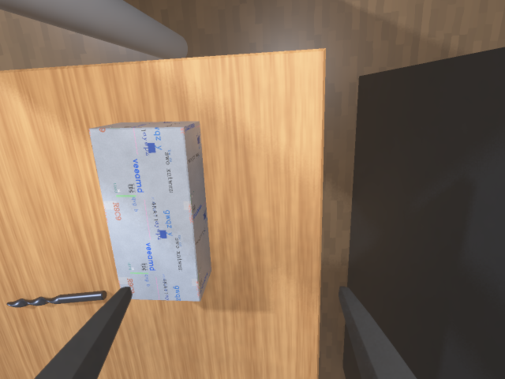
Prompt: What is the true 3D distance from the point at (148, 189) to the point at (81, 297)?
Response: about 16.3 cm

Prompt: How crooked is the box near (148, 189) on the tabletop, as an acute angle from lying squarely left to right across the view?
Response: about 89 deg

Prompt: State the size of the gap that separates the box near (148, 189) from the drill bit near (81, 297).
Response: about 5.0 cm

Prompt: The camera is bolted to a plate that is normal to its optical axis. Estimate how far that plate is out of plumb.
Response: about 71 deg

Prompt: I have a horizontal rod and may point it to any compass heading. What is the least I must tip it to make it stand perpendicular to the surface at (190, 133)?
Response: about 0 deg

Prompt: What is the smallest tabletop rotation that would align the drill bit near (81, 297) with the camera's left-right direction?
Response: about 9 deg

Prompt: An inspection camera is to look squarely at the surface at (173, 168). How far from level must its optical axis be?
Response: about 90 deg

